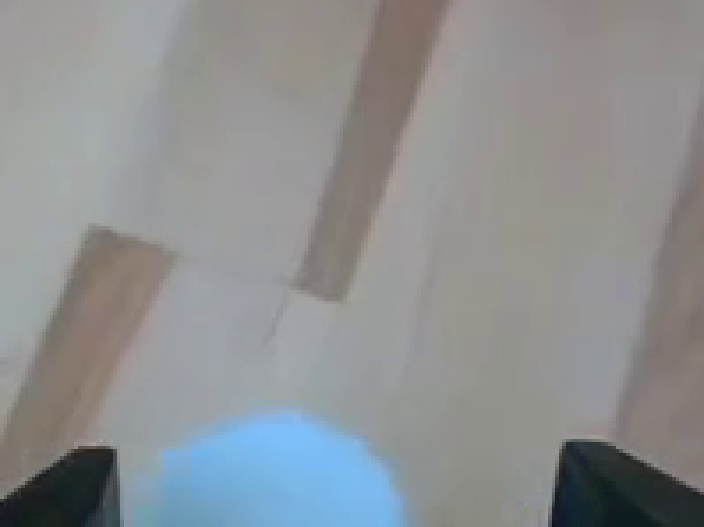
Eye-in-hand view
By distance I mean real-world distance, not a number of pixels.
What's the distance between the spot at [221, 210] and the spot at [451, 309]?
4.0 cm
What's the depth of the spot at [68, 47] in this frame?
19.7 cm
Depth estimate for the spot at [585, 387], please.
17.6 cm
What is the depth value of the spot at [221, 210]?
18.6 cm
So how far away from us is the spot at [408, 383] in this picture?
17.6 cm
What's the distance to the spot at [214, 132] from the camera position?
19.1 cm
